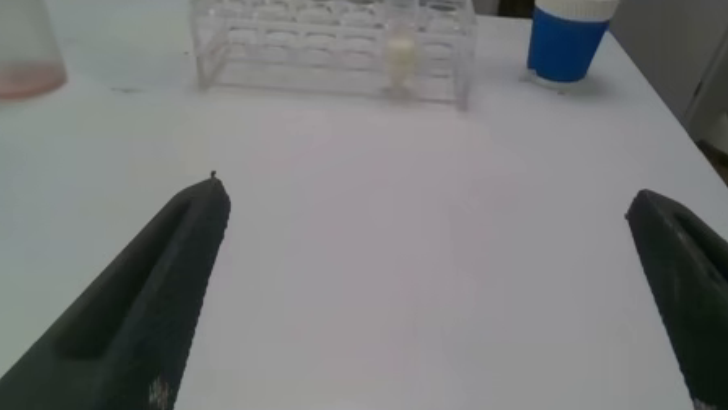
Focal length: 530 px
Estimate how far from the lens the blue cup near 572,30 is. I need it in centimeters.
46.9cm.
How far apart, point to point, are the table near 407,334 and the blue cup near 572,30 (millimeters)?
337mm.
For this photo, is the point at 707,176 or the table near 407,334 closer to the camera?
The table near 407,334.
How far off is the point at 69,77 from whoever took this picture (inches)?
19.1in.
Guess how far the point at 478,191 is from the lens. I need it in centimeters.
37.9cm.
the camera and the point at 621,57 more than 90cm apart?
No.
